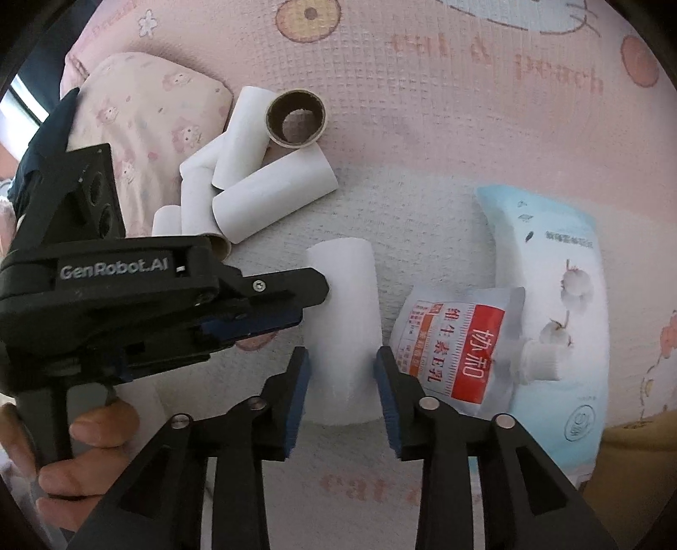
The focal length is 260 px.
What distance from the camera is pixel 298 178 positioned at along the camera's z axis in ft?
0.62

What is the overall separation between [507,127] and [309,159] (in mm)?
183

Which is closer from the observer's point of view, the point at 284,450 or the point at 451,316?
the point at 284,450

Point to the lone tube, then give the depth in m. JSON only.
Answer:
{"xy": [342, 321], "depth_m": 0.123}

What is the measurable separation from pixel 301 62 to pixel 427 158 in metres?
0.17

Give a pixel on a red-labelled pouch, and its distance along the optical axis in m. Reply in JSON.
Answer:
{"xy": [457, 346], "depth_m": 0.117}

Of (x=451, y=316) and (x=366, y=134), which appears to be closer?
(x=451, y=316)

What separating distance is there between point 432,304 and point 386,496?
124mm

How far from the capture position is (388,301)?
0.17 meters

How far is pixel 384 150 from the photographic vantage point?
209 mm

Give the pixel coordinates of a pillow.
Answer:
[143, 118]

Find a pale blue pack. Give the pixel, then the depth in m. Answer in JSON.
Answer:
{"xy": [562, 270], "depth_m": 0.101}

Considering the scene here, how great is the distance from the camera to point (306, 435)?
0.15 metres

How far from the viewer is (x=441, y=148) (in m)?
0.19

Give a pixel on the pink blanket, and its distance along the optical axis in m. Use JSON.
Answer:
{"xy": [423, 126], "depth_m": 0.195}

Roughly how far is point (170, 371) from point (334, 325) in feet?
0.58

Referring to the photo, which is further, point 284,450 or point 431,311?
point 431,311

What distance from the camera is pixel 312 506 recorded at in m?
0.13

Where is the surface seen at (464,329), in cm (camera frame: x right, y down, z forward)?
(6.2, 2.2, 11.8)

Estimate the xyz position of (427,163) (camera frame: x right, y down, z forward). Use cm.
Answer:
(7.5, -10.4, 19.5)

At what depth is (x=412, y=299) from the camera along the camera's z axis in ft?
0.50

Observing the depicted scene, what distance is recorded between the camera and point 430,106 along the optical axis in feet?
0.61
